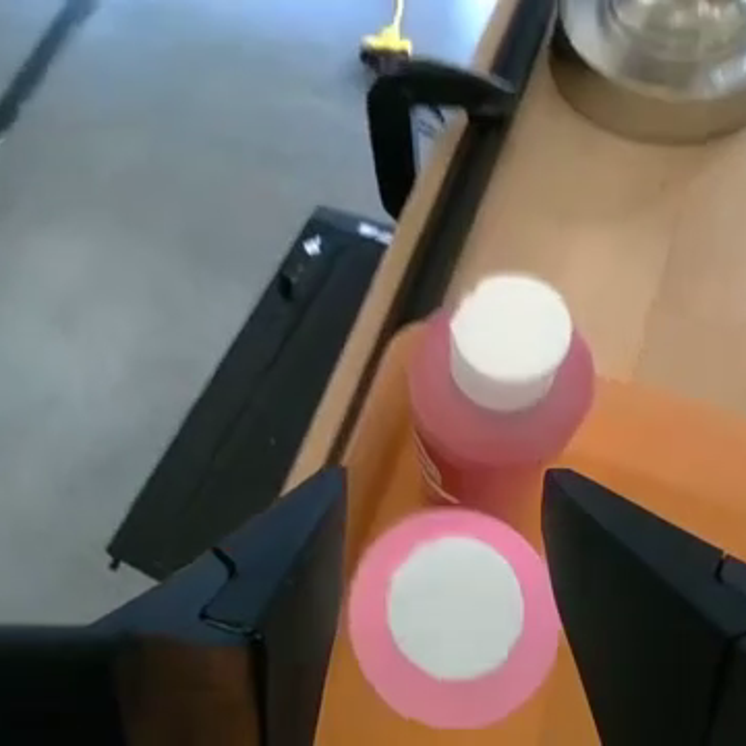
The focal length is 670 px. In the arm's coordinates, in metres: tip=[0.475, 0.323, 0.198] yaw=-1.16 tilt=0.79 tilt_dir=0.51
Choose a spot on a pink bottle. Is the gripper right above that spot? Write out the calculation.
Pink bottle: pixel (452, 614)
Where the gripper would land: (446, 536)
Offset right in the image ~ 0.001 m
Offset up in the image ~ -0.015 m
Image right, in the arm's axes = (cos(yaw), sin(yaw)) = (cos(-1.16), sin(-1.16)) = (0.399, -0.917)
Image up, in the arm's axes = (-sin(yaw), cos(yaw)) = (0.917, 0.399)
Move = offset right * image right + offset up * image up = 0.001 * (0.399, -0.917) + (-0.015) * (0.917, 0.399) = (-0.013, -0.007) m
Target = tip + move = (0.475, 0.323) + (-0.013, -0.007) = (0.462, 0.316) m
Length of the move = sqrt((-0.013)**2 + (-0.007)**2) = 0.015 m
Lined up (within 0.02 m)? 0.015 < 0.02, so yes
